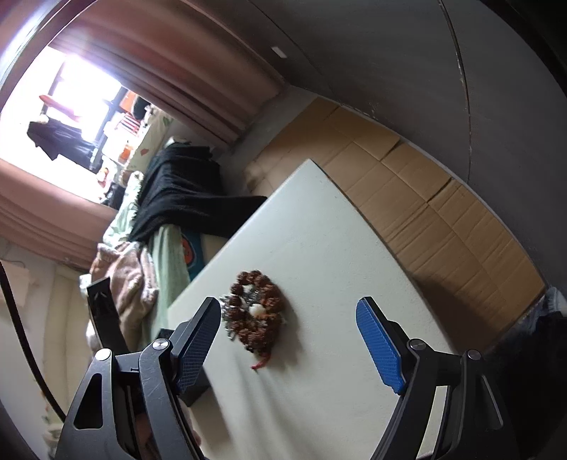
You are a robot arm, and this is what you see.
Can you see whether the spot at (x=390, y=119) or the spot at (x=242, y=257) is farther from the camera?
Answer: The spot at (x=390, y=119)
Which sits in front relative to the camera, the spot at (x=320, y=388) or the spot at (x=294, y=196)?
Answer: The spot at (x=320, y=388)
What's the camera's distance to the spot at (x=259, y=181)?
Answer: 1.102 m
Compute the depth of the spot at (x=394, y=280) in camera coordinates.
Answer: 0.161 m
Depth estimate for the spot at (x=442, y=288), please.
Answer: 0.449 m
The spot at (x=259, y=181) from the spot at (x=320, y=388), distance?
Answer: 1.052 m
